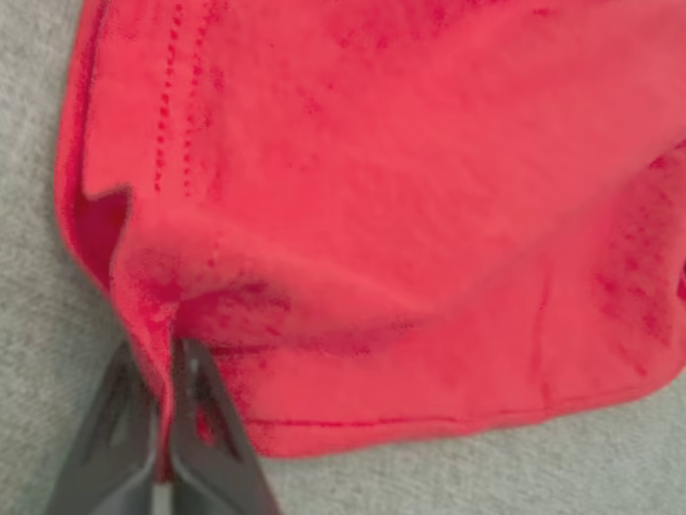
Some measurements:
(1) Checking: how far is the surface at (269, 65) from my camera right now (inches)?
Solution: around 5.0 in
(2) Checking: how far is the surface at (75, 29) from my camera right now (inches)?
Solution: around 4.3 in
(3) Checking: how far is the surface at (120, 379) from my camera right now (inches)?
Solution: around 3.5 in
